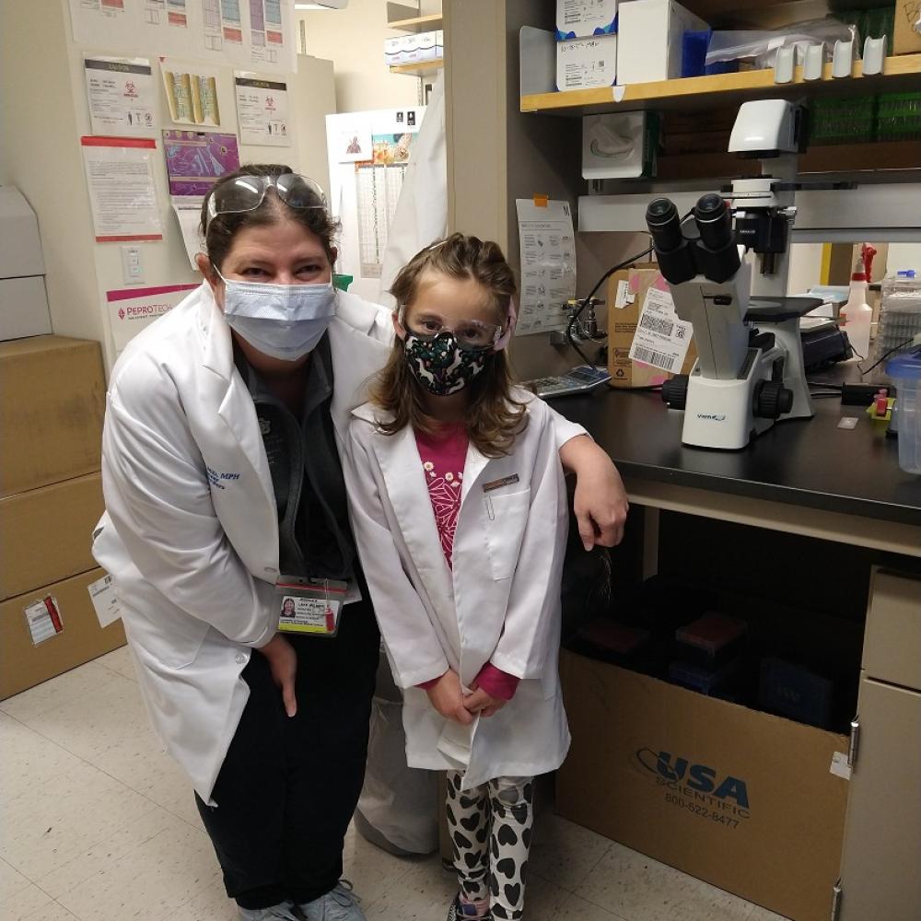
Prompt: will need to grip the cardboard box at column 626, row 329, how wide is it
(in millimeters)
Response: Best guess: 156 millimeters.

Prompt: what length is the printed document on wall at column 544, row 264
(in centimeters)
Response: About 24 centimeters.

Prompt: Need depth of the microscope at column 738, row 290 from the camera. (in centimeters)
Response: About 195 centimeters.

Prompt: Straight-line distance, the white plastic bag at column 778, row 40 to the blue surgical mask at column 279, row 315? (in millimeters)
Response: Looks like 950 millimeters.

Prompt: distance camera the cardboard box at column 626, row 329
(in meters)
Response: Looks like 2.40 meters.

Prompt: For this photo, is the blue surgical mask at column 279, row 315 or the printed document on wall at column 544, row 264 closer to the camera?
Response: The blue surgical mask, it seems.

